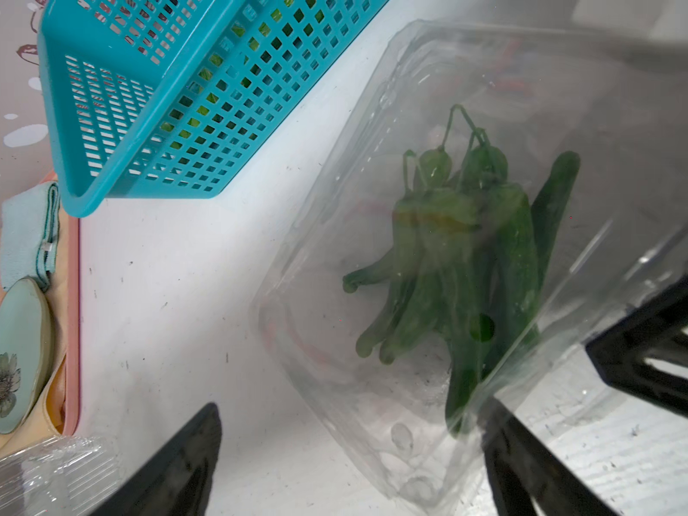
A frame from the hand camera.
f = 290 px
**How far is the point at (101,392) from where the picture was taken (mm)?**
338 mm

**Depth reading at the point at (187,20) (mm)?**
323 mm

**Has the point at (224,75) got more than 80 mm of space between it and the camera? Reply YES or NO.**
YES

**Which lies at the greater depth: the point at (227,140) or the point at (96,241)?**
the point at (96,241)

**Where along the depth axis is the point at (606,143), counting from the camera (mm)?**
149 mm

